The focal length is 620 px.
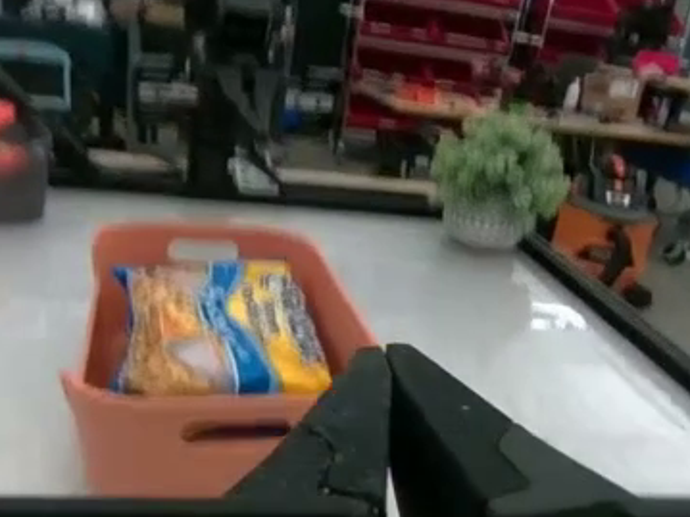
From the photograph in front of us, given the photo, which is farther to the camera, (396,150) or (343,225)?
(396,150)

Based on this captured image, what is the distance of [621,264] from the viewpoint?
8.693 ft

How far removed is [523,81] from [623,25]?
91.9 cm

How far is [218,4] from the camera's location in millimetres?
507

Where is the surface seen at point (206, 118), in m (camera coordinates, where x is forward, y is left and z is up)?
(0.520, 0.117, 0.118)

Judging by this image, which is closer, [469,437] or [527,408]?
[469,437]

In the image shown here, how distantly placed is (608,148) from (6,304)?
3.546 m

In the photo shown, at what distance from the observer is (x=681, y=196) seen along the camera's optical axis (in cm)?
358.8

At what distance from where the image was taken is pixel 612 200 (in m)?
2.724

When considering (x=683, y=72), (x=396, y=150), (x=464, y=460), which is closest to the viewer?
(x=464, y=460)

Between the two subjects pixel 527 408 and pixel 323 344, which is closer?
pixel 323 344

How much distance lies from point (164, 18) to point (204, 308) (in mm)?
2553

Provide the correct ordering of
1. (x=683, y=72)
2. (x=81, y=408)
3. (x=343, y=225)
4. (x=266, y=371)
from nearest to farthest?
(x=81, y=408) < (x=266, y=371) < (x=343, y=225) < (x=683, y=72)

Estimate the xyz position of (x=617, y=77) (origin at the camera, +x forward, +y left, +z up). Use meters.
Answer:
(3.496, -1.510, 1.001)

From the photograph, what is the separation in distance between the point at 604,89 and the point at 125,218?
341.8 cm

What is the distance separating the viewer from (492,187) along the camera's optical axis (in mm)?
631

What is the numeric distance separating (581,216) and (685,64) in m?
1.822

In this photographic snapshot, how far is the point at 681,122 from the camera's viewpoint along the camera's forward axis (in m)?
3.638

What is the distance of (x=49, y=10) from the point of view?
2457 mm

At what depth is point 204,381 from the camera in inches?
11.19

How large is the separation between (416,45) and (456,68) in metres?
0.281

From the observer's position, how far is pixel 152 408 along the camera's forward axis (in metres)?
0.236

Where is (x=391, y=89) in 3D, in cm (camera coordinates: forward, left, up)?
(330.5, -24.1, 89.3)
